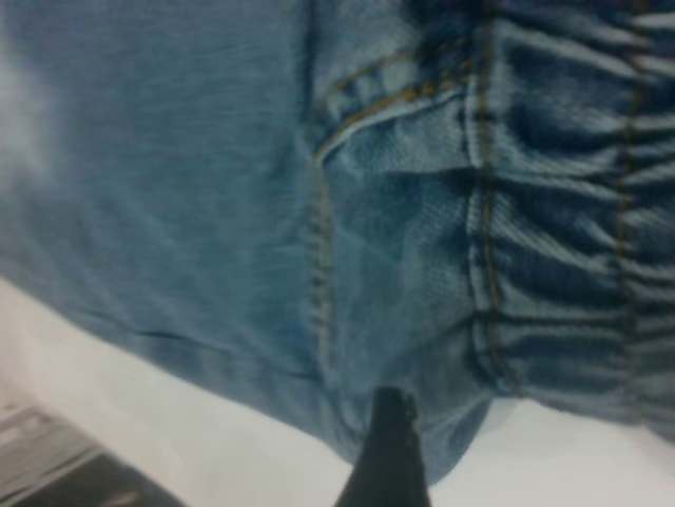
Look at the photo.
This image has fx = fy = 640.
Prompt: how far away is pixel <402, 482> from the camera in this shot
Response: around 0.090 m

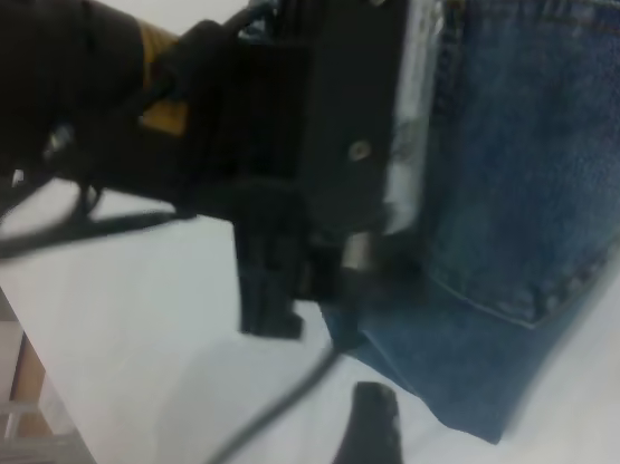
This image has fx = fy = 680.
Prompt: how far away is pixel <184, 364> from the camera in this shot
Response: around 0.517 m

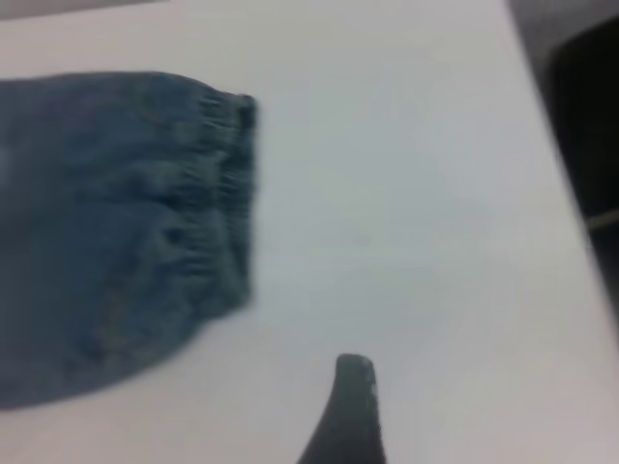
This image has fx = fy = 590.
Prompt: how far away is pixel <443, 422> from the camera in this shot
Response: around 0.435 m

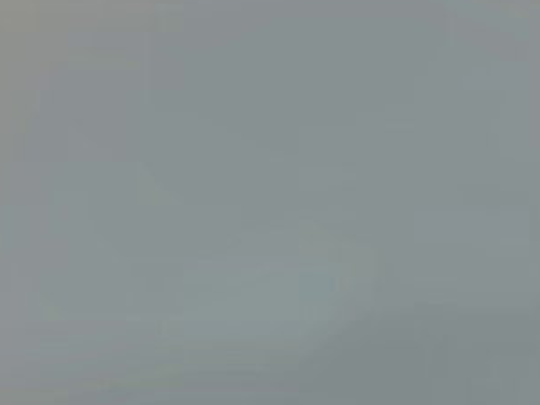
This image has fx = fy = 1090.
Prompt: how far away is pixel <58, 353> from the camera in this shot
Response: around 0.483 m

